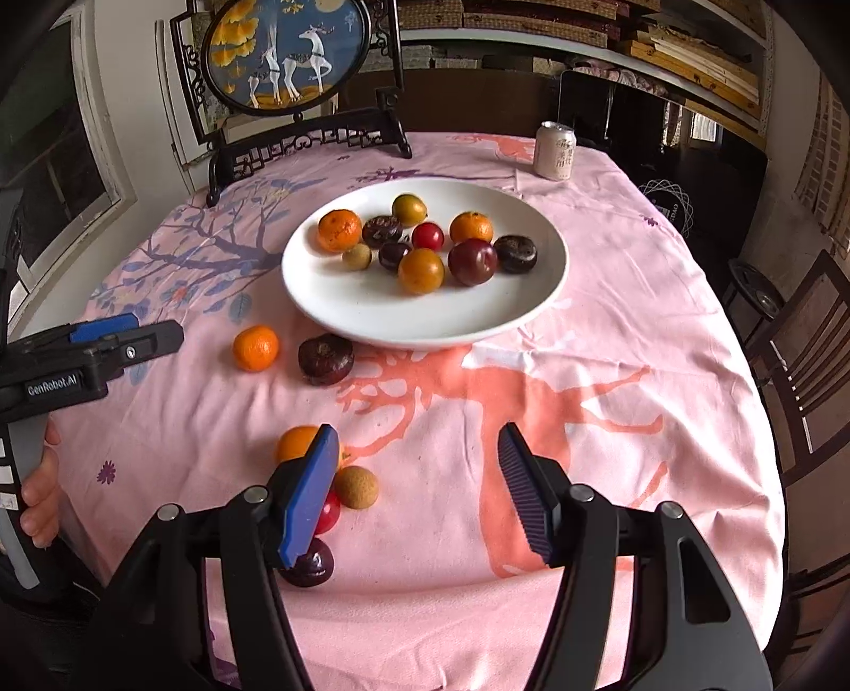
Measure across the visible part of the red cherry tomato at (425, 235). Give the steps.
Real size ≈ 2.9 cm
Edge pixels: (412, 233), (444, 238)
Size in the image = √((444 - 412)² + (238 - 233)²) = 32 px
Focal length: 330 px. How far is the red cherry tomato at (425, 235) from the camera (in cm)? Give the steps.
Distance from the camera = focal length × real size / size in the image = 330 × 2.9 / 32 = 29.9 cm
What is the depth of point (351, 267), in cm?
28.3
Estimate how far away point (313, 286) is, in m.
0.269
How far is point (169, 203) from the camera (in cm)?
106.2
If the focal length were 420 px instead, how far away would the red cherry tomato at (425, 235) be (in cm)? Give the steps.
Distance from the camera = focal length × real size / size in the image = 420 × 2.9 / 32 = 38.1 cm
